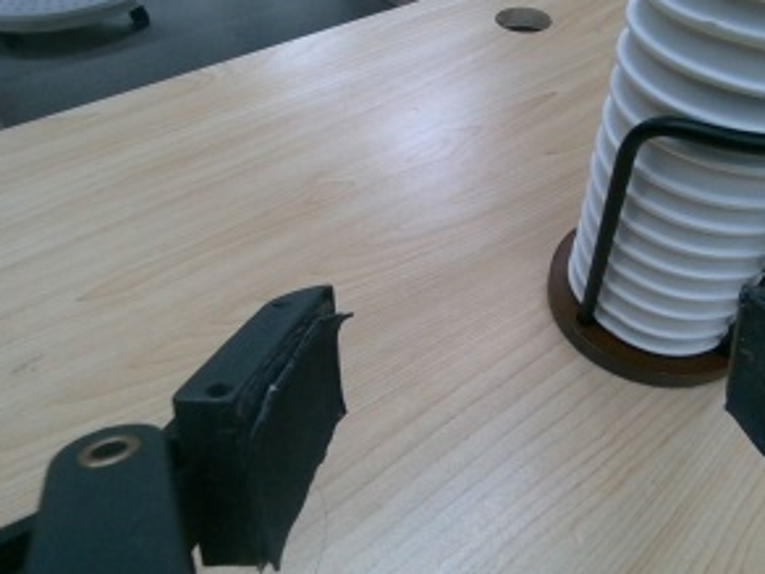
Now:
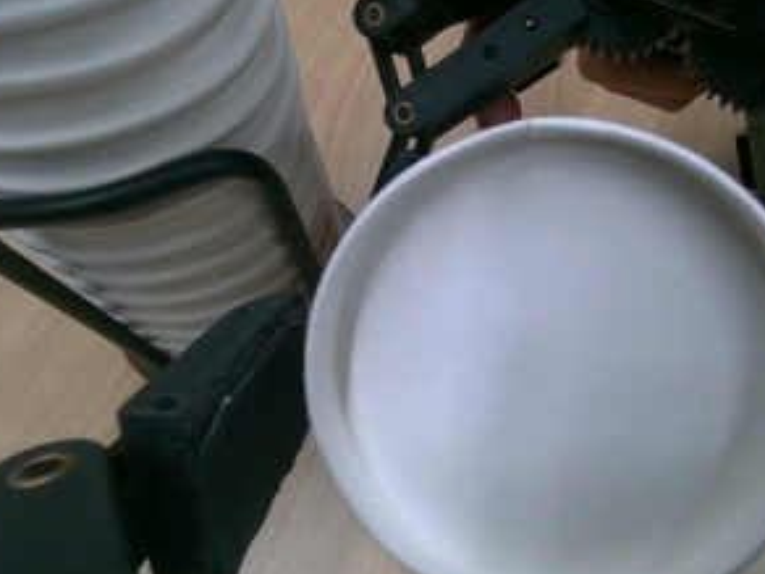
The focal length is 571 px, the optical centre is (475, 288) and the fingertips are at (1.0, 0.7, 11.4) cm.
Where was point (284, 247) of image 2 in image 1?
out of view
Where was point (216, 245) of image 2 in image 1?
[742, 216]
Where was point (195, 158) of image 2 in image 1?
out of view
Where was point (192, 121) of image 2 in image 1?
out of view
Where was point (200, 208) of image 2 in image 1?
out of view
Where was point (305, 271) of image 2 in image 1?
out of view
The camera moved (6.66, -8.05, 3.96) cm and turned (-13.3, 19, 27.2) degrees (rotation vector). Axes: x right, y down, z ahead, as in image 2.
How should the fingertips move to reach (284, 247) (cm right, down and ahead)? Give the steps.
Match in image 1: out of view, so can't triangulate
Depth ≈ 17.4 cm
Right of the camera = (x - centre x) * depth / focal length = (284 - 475) * 17.4 / 571 = -5.8 cm
Down from the camera = (y - centre y) * depth / focal length = (247 - 288) * 17.4 / 571 = -1.2 cm
From the fingertips = (right, down, depth) - fingertips = (-5.8, -1.2, 17.4) - (1.0, 0.7, 11.4) = (-6.8, -1.9, 6.0) cm
Would closing now pinch that exact spot? no
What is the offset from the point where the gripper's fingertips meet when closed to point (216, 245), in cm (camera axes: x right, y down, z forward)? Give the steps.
Match in image 1: (742, 216)
Lens distortion: small
With the camera's turn undone = (742, 216) rotated by (13.3, -19, -27.2) degrees = (462, 18)
Parallax in x = 462 - 216 = 246 px
Pixels from centre = 462 - 475 = -13 px
Depth = (focal length * move right - pixels from centre * move ahead) / parallax = (571 * 6.66 - (-13) * 3.96) / 246 = (3802.86 - (-51.48)) / 246 = 3854.34 / 246 = 15.7 cm
Right of the camera = (x - centre x) * depth / focal length = (216 - 475) * 15.7 / 571 = -7.1 cm
Down from the camera = (y - centre y) * depth / focal length = (245 - 288) * 15.7 / 571 = -1.2 cm
From the fingertips = (right, down, depth) - fingertips = (-7.1, -1.2, 15.7) - (1.0, 0.7, 11.4) = (-8.1, -1.9, 4.3) cm
Would closing now pinch that exact spot? no
